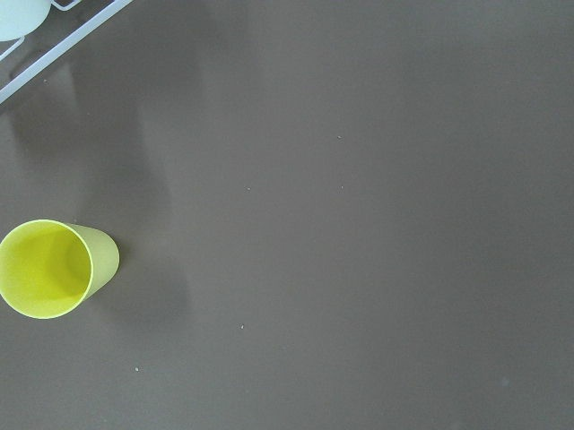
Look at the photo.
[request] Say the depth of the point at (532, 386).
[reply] 41.1 cm
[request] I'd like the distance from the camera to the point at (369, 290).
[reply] 40.4 cm
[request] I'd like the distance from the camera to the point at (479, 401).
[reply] 40.9 cm
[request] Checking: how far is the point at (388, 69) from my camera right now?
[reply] 40.2 cm
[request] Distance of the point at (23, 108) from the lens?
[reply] 39.2 cm
